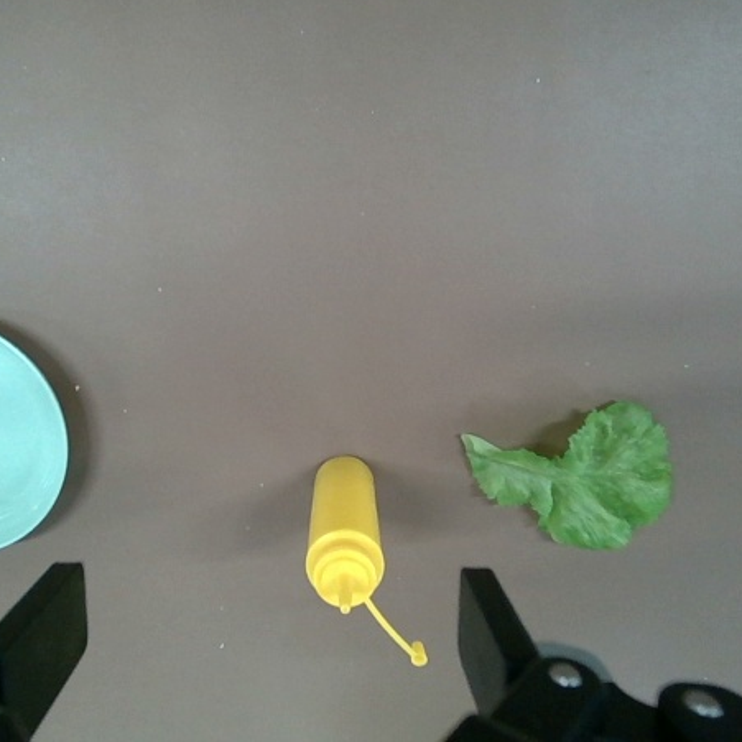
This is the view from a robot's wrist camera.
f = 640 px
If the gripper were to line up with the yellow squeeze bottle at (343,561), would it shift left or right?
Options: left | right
right
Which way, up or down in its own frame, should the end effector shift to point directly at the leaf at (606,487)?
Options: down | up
down
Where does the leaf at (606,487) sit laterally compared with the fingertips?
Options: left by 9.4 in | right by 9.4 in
right by 9.4 in
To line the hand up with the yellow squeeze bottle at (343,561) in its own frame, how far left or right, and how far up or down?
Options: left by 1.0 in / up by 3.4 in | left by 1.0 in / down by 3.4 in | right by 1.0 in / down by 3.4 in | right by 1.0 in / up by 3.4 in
right by 1.0 in / down by 3.4 in
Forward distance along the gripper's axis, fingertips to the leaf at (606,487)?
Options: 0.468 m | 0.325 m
0.325 m
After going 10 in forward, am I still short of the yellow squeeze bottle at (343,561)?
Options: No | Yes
No
